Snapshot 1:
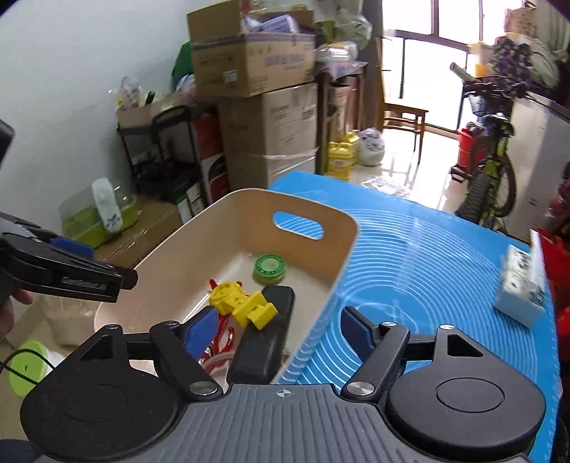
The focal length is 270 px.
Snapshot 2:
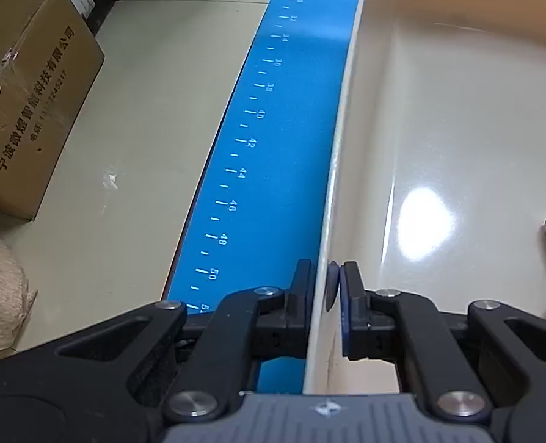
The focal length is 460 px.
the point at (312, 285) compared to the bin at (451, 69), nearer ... the point at (312, 285)
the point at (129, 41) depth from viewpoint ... 89.8 cm
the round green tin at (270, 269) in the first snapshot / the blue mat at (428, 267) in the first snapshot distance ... 27.0 cm
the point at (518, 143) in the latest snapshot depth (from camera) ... 23.4 cm
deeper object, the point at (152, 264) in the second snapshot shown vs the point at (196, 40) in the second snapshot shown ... the point at (196, 40) in the second snapshot shown
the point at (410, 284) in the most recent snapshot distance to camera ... 21.8 cm
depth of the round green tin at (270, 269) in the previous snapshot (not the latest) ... 40.0 cm
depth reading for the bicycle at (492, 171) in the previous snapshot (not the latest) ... 74.5 cm
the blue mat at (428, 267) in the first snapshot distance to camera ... 41.3 cm
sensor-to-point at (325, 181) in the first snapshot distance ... 64.1 cm
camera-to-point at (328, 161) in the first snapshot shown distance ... 149.3 cm
